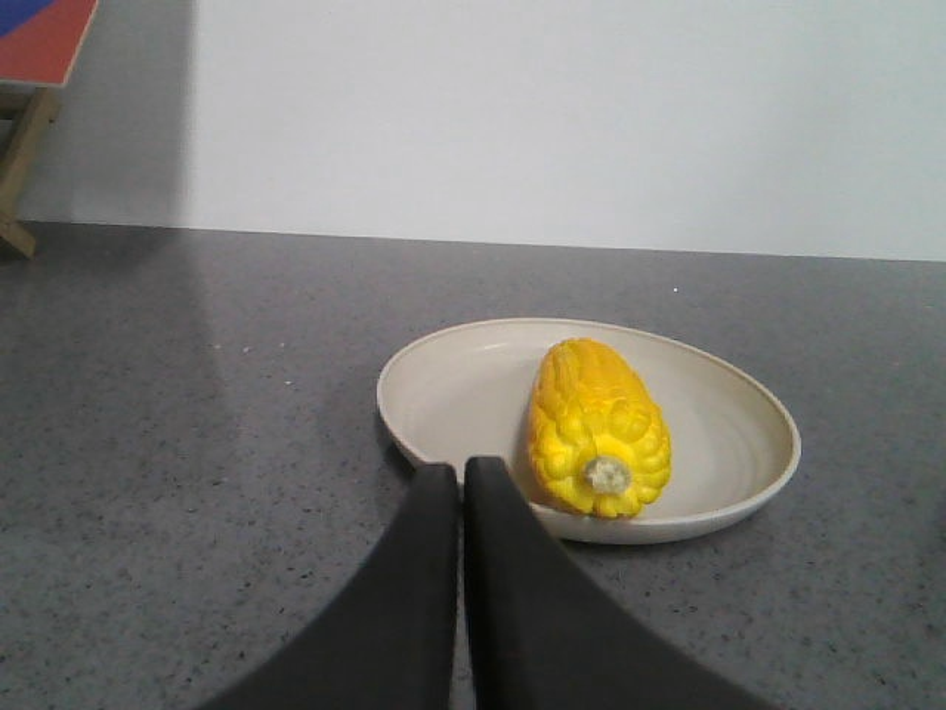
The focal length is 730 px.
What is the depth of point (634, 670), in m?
0.06
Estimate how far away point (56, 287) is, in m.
0.53
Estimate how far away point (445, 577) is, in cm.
8.1
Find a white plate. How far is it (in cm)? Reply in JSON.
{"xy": [454, 391], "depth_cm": 38.1}
